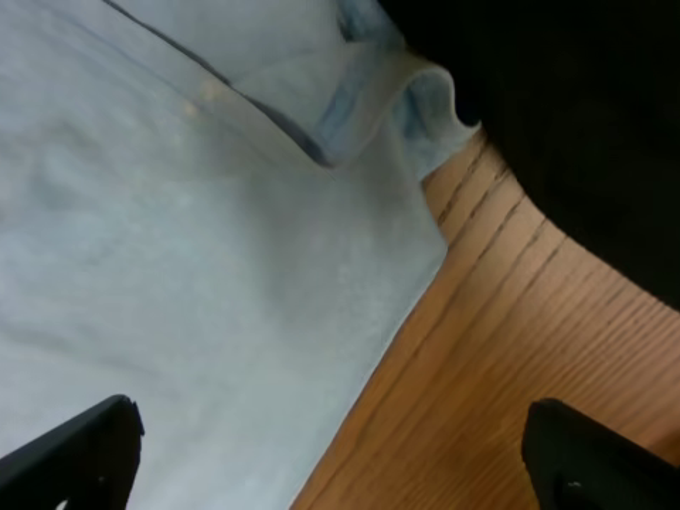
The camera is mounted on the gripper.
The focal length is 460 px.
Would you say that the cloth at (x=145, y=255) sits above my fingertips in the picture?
Yes.
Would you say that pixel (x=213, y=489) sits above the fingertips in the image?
No.
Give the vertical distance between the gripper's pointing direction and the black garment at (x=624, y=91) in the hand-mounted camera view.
For the arm to point straight at the black garment at (x=624, y=91), its up/down shift in the gripper's own frame is 2.4 inches up.
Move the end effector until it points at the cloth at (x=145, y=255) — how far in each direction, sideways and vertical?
Depth aside, aligning with the cloth at (x=145, y=255) needs a move of 2.6 inches left and 0.2 inches up.
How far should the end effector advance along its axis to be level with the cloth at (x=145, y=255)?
Moving straight along its axis, the tool tip reaches the level of the cloth at (x=145, y=255) after 2.9 inches.
